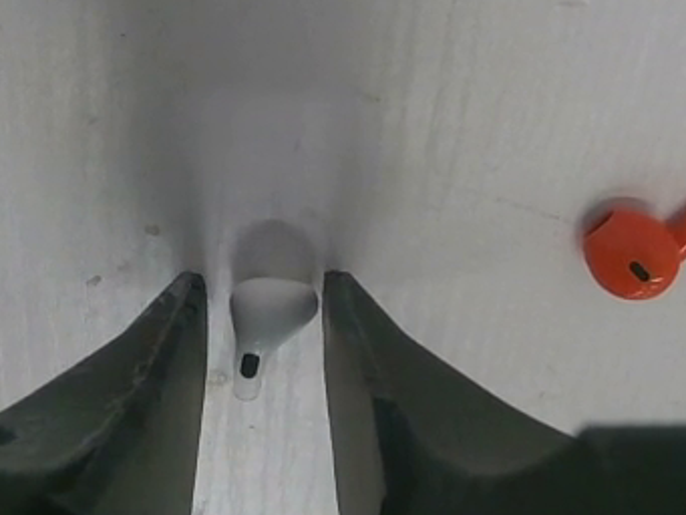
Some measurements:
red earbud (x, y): [642, 244]
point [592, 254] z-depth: 150 mm.
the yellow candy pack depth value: Yellow candy pack not found.
